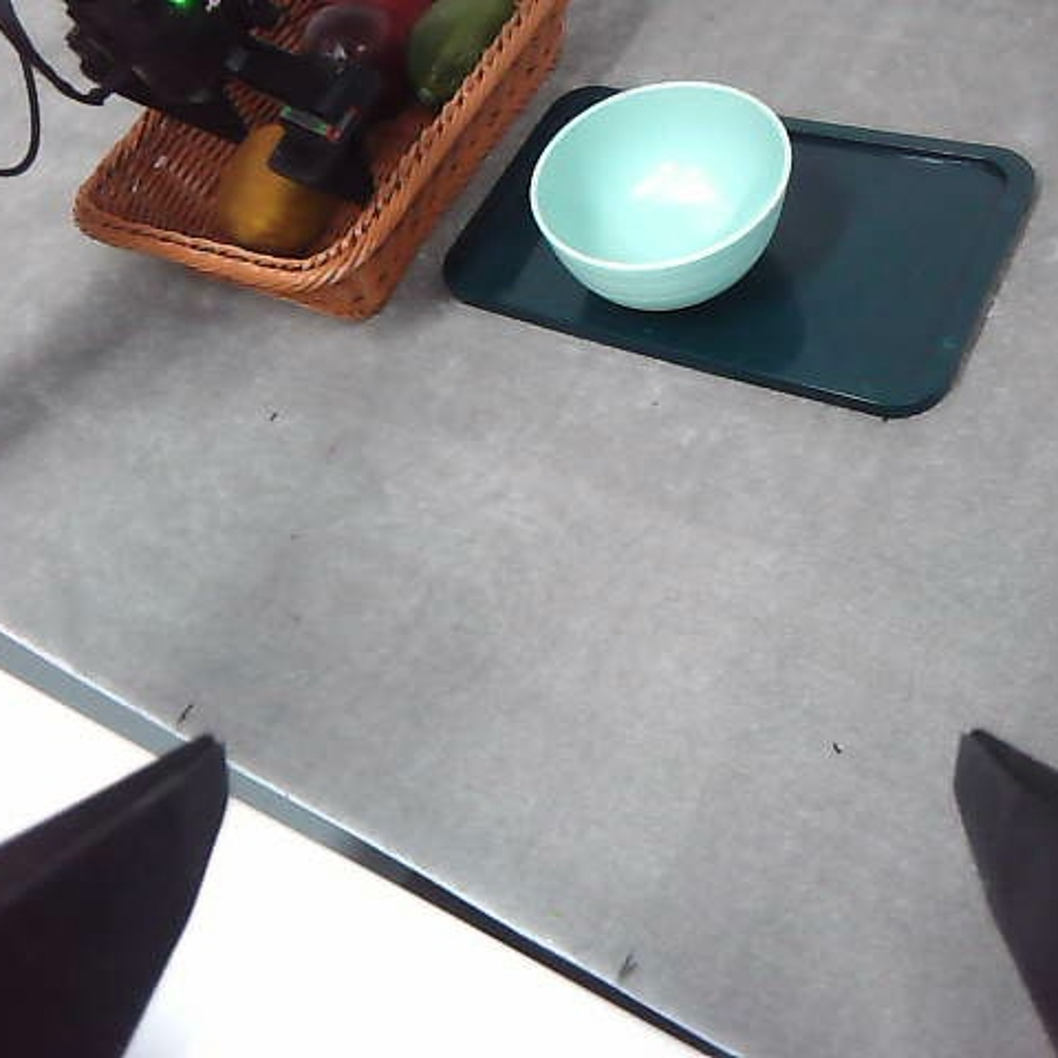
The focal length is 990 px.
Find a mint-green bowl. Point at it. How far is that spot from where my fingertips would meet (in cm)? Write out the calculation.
Where the fingertips would meet: pixel (598, 765), depth ≈ 12.3 cm
Mint-green bowl: pixel (657, 188), depth ≈ 50.2 cm
Forward = object depth - fingertip depth = 50.2 - 12.3 = 37.9 cm
Right of the fingertips ≈ 3.3 cm
Down from the fingertips ≈ -20.0 cm
Distance = √(forward² + right² + down²) = √(37.9² + 3.3² + (-20.0)²) = 43.0 cm
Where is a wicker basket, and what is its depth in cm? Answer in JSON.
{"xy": [148, 197], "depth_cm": 55.7}
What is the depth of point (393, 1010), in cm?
35.3
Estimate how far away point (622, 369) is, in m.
0.477
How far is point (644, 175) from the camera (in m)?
0.500
